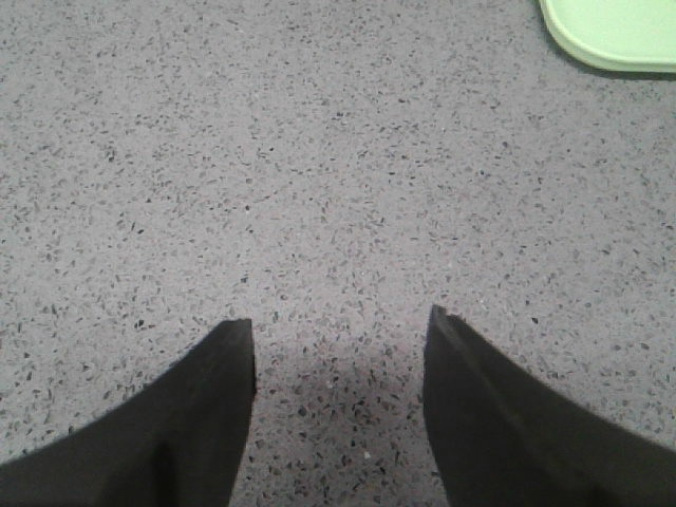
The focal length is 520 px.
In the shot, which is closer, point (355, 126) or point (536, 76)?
point (355, 126)

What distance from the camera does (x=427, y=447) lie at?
6.91 inches

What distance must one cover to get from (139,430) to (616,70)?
10.72 inches

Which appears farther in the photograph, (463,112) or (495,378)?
(463,112)

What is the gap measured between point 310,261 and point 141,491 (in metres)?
0.144

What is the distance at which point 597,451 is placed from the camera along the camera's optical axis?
6.7 cm

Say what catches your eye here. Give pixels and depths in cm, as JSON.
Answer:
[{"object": "tray", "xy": [617, 32], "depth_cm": 28.1}]

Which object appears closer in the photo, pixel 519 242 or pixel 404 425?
pixel 404 425

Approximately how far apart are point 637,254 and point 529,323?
6.0cm

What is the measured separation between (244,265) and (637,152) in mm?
187

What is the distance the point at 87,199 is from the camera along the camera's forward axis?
0.706 feet

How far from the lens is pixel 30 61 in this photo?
0.821 feet

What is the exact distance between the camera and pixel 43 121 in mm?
233

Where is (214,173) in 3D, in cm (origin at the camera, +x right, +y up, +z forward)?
(-5.4, 2.4, 22.4)

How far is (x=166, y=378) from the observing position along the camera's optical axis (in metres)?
0.088

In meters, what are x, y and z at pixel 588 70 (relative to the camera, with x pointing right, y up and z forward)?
(0.128, 0.082, 0.268)

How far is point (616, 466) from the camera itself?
0.064 m

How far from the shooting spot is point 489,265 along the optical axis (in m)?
0.210
